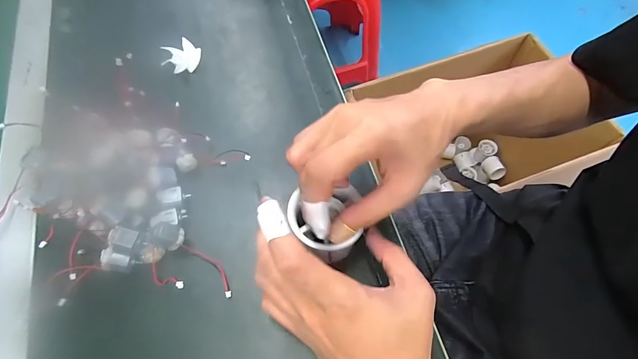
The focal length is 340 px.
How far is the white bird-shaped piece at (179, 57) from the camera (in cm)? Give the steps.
Edge pixels: (162, 49), (201, 49)
True span ≈ 4.2 cm
Span in the image = 201 − 162 = 39 px
Distance from the camera = focal length × true span / span in the image = 340 × 4.2 / 39 = 36.6 cm
